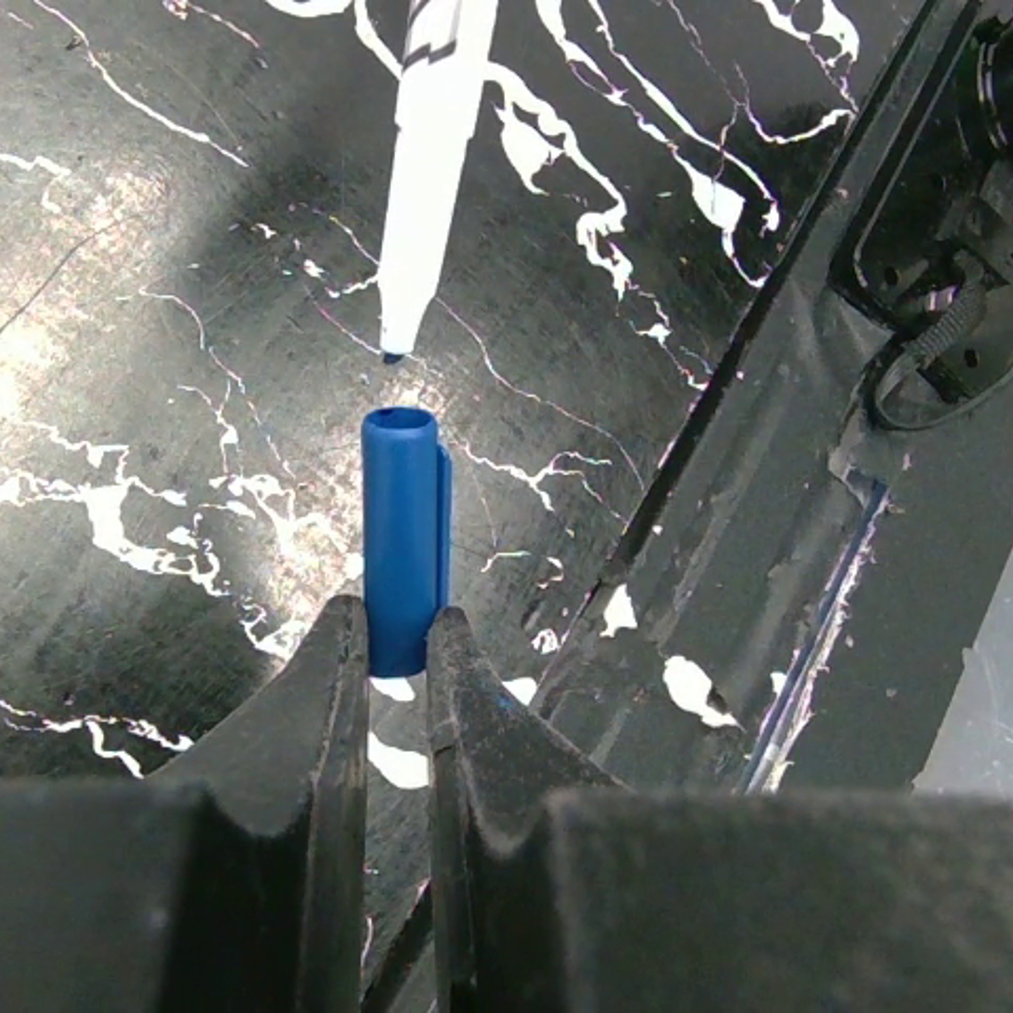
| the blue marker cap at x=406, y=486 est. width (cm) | 1.2 |
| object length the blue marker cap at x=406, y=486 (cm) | 4.0 |
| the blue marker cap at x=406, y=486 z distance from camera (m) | 0.129 |
